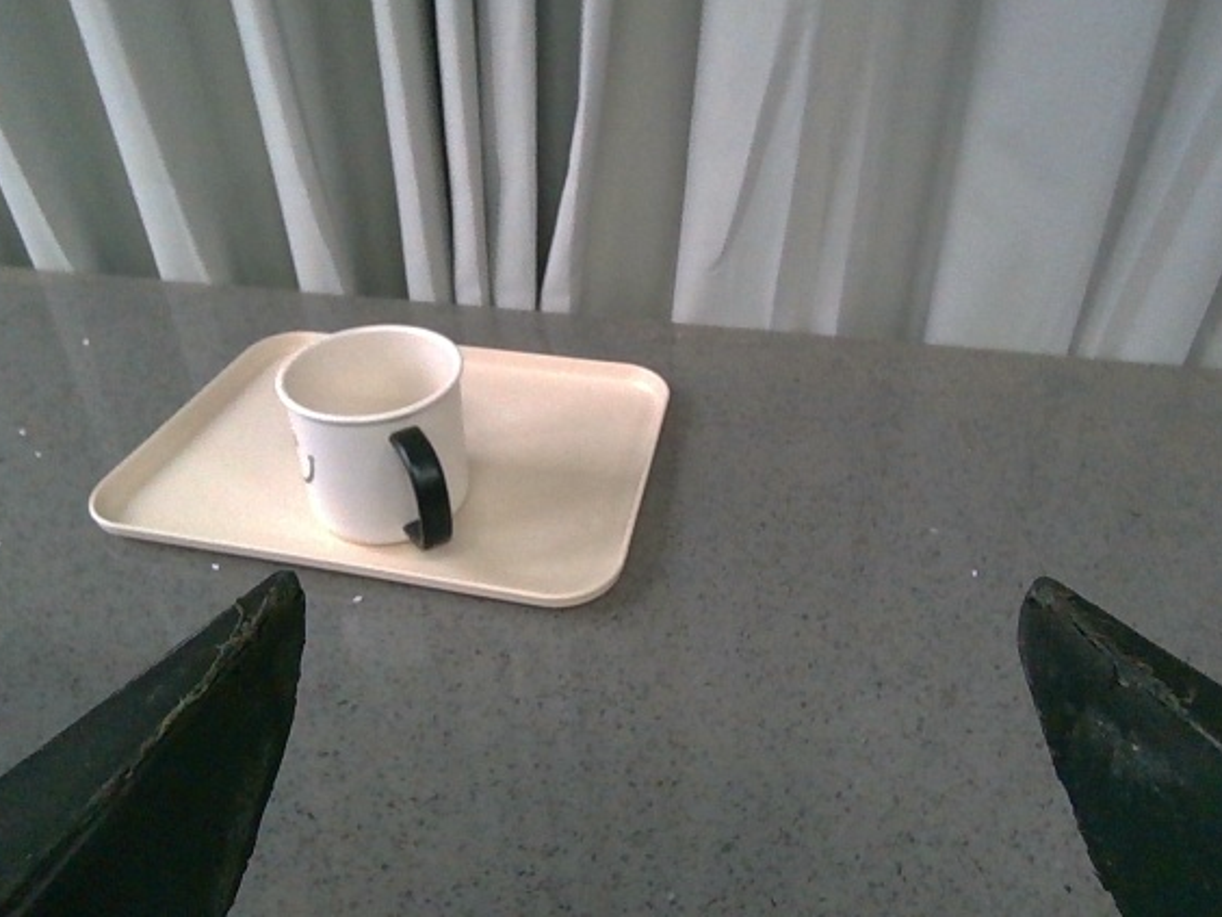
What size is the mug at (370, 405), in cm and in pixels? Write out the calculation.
Physical span: about 12.1 cm
Endpoints: (365, 328), (379, 543)
Span in pixels = sqrt((379 - 365)^2 + (543 - 328)^2) = 215 px
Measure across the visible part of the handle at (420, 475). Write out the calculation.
Physical span: about 6.0 cm
Endpoints: (413, 429), (433, 546)
Span in pixels = sqrt((433 - 413)^2 + (546 - 429)^2) = 119 px
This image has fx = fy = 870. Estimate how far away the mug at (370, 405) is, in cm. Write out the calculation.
Depth = focal length * physical span / span in pixels = 870 * 12.1 / 215 = 49.0 cm
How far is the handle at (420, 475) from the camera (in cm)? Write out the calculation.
Depth = focal length * physical span / span in pixels = 870 * 6.0 / 119 = 43.9 cm
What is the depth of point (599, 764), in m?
0.352
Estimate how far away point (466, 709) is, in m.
0.375
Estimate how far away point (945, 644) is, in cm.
40.4
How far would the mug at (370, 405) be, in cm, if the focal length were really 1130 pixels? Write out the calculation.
Depth = focal length * physical span / span in pixels = 1130 * 12.1 / 215 = 63.6 cm
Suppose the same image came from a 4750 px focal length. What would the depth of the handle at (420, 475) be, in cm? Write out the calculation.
Depth = focal length * physical span / span in pixels = 4750 * 6.0 / 119 = 239.5 cm
